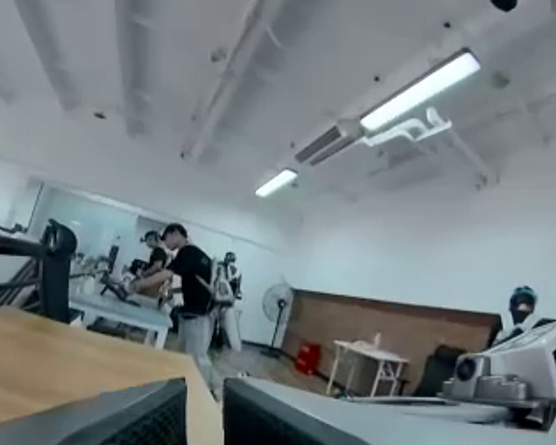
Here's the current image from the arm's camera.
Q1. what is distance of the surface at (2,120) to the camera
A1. about 3471 millimetres

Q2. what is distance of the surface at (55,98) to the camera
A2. about 3884 millimetres

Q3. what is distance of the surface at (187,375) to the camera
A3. about 756 millimetres

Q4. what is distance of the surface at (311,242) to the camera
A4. about 5574 millimetres

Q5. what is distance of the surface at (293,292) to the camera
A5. about 5610 millimetres

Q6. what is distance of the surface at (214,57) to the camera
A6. about 2802 millimetres

